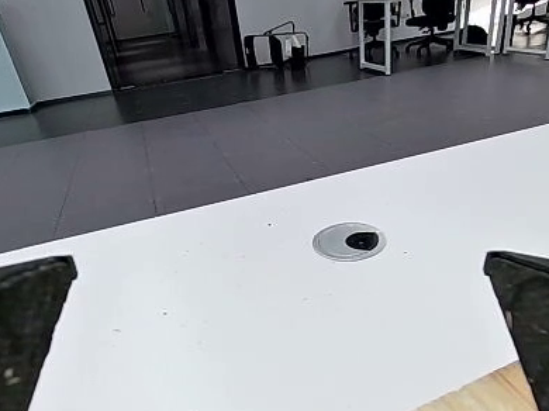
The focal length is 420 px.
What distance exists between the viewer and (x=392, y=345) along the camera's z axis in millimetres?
250

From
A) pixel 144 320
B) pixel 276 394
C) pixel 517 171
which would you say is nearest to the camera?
pixel 276 394

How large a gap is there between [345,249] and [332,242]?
0.017 metres

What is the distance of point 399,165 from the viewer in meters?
0.543

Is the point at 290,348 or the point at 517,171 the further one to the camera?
the point at 517,171

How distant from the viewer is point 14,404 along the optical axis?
7.7 cm

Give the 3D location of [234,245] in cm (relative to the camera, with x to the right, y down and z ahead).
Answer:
(-3.8, 3.8, 40.2)

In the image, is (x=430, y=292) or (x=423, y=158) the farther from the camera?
(x=423, y=158)

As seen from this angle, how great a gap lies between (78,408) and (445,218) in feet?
1.084

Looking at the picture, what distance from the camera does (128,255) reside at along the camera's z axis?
16.29 inches

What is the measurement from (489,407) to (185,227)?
1.132 feet

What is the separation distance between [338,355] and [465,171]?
13.24 inches

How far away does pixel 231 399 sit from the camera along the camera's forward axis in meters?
0.231

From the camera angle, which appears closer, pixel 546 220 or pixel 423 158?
pixel 546 220

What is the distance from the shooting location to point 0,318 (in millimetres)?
76

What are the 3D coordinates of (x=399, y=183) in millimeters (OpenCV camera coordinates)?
(144, -25, 488)

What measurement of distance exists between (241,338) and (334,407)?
86 millimetres

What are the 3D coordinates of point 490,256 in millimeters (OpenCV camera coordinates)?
(48, 11, 91)

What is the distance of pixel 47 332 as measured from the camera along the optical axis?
0.292 feet

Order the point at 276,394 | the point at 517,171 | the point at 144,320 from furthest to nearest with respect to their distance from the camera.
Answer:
the point at 517,171 → the point at 144,320 → the point at 276,394

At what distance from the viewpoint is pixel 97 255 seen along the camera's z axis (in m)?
0.423

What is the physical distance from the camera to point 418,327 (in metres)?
0.263

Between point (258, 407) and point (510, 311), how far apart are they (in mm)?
176
